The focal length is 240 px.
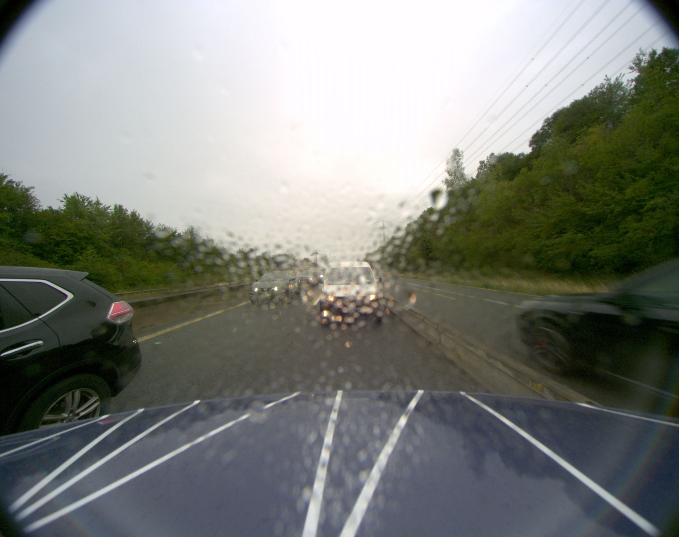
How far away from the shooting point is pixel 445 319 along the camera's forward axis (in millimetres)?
7304

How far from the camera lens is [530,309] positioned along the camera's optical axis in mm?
8326

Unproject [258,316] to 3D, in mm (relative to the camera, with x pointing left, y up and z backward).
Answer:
(3051, -1682, -8832)

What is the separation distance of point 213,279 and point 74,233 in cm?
2464

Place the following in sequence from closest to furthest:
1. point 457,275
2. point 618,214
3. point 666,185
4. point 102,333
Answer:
point 102,333, point 666,185, point 618,214, point 457,275

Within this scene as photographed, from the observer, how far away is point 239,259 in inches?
3078

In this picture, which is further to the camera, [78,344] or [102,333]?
[102,333]

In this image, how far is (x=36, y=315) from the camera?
1990 millimetres

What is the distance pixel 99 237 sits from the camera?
103 ft

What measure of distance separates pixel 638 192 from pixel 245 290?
20.1m

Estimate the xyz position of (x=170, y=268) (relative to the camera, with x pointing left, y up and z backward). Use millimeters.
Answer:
(28704, 439, -40261)

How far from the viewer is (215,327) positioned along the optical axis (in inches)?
293

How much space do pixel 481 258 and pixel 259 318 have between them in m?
19.6

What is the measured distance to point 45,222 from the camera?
27.5 metres

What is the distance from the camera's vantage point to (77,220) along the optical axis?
3042 cm

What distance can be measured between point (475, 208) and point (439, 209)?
20655mm

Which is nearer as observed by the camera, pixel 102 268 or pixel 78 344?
pixel 78 344

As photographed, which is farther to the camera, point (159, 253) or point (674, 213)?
point (159, 253)

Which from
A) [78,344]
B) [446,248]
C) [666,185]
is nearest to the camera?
[78,344]

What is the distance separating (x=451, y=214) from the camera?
4183 centimetres

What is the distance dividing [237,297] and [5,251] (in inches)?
1078

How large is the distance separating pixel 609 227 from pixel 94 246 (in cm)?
4981

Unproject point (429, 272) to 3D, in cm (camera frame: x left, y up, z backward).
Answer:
(-1263, -19, -3411)
